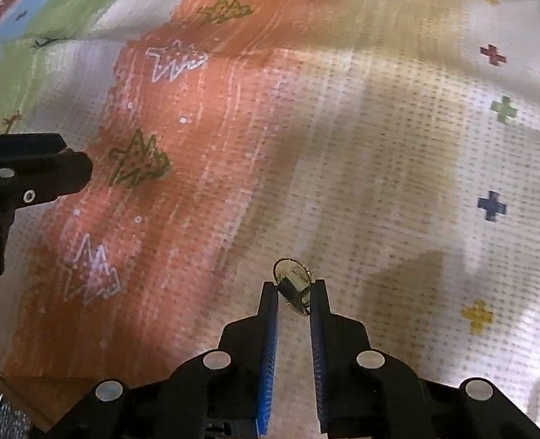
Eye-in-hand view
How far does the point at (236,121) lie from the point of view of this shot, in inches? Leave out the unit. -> 7.3
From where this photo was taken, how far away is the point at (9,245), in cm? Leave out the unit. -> 17.0
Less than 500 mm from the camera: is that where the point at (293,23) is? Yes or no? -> yes
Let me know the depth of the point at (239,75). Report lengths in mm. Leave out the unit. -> 182
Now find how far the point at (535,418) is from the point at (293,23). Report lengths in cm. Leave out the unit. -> 26.7
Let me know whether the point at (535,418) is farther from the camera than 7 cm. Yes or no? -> yes
